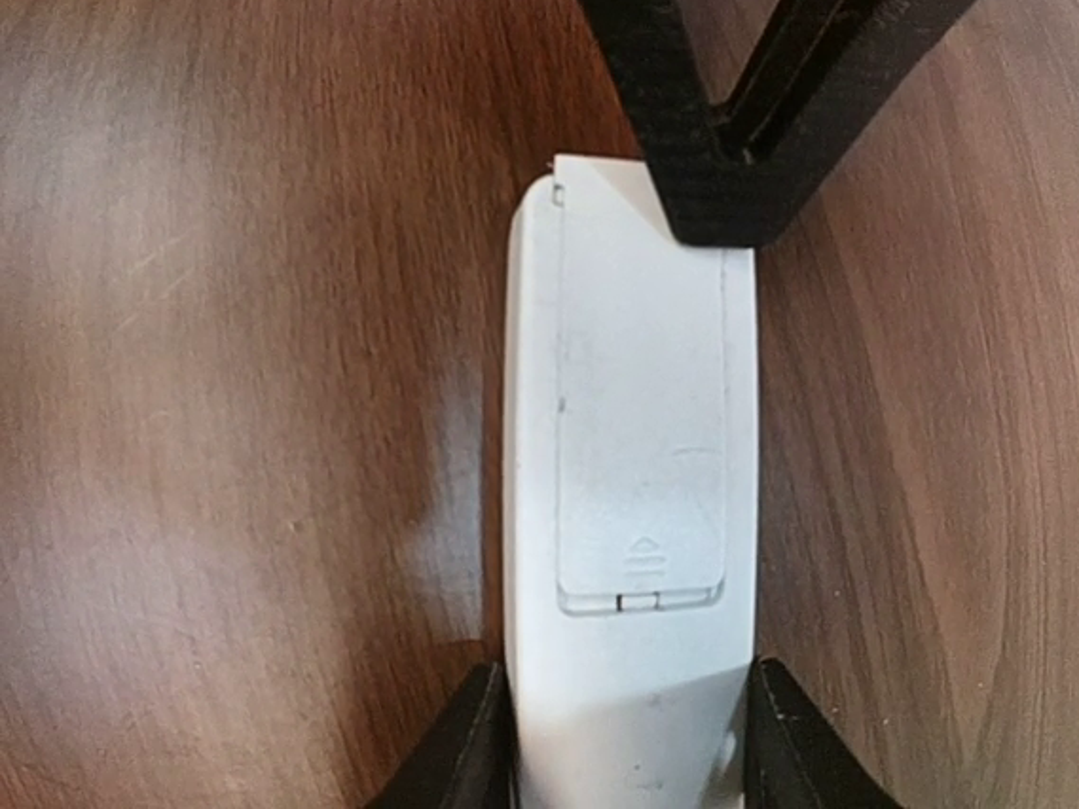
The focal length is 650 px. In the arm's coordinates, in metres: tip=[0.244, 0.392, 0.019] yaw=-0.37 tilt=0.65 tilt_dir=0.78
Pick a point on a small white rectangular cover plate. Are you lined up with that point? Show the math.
Small white rectangular cover plate: pixel (630, 324)
Where the gripper would land if lowered straight down: (626, 694)
Error right in the picture ≈ -0.004 m
Error up in the picture ≈ 0.056 m
Picture right, in the arm's axes = (cos(yaw), sin(yaw)) = (cos(-0.37), sin(-0.37)) = (0.932, -0.362)
Picture up, in the arm's axes = (-sin(yaw), cos(yaw)) = (0.362, 0.932)
Move = error right * picture right + error up * picture up = -0.004 * (0.932, -0.362) + 0.056 * (0.362, 0.932) = (0.017, 0.054) m
Goal = tip + move = (0.244, 0.392) + (0.017, 0.054) = (0.261, 0.446) m
Length of the move = sqrt(0.017^2 + 0.054^2) = 0.057 m
Lined up (within 0.02 m)? 0.057 >= 0.02, so no
